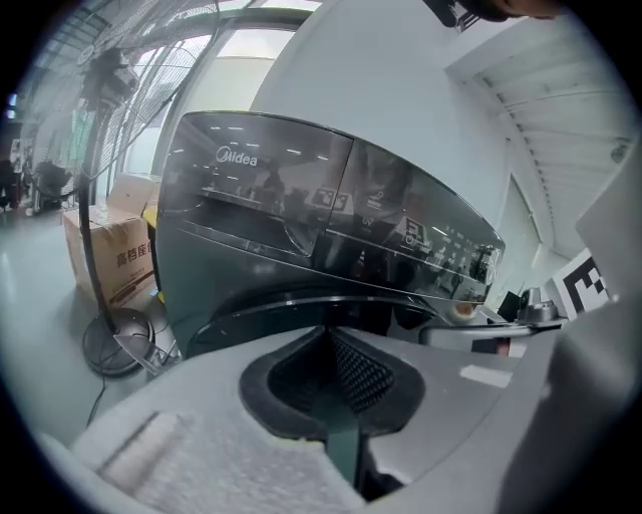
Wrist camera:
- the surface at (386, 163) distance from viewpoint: 11.8 cm.
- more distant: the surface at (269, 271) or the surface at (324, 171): The surface at (269, 271).
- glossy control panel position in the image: (401, 226)
